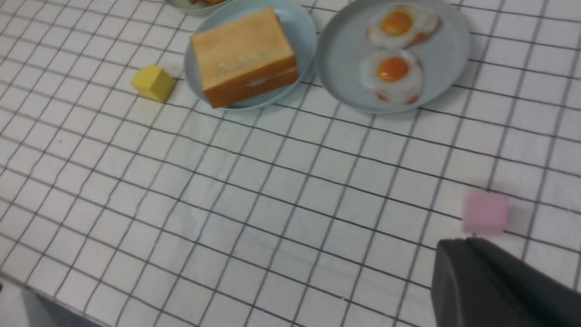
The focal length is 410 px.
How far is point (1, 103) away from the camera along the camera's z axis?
25.86 inches

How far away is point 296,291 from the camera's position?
44.0 cm

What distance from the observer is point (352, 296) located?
42.5cm

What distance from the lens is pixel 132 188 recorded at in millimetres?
538

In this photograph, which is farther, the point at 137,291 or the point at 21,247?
the point at 21,247

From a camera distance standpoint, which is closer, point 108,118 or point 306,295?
point 306,295

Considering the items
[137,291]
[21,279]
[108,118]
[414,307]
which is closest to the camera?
[414,307]

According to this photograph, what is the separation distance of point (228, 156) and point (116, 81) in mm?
236

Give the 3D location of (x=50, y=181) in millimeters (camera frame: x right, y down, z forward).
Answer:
(-345, 14, 573)

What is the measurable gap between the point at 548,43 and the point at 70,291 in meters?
0.641

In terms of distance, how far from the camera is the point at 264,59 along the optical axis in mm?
496

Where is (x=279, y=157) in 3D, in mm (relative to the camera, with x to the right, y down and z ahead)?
(-24, -17, 507)

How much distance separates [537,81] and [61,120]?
63.9 centimetres

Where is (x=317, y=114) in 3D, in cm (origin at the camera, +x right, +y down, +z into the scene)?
(2.3, -7.2, 51.8)

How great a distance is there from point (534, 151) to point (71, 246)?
557 millimetres

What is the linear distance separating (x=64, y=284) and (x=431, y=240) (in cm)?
43.7

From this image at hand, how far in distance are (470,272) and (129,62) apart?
638mm

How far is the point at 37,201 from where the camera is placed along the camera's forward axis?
564 mm

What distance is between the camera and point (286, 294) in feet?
1.446

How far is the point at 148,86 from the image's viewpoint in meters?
0.554

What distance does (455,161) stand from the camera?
45.5 centimetres

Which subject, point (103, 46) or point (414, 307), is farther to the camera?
point (103, 46)

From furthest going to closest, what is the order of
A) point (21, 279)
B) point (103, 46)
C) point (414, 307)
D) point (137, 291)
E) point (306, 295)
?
point (103, 46)
point (21, 279)
point (137, 291)
point (306, 295)
point (414, 307)
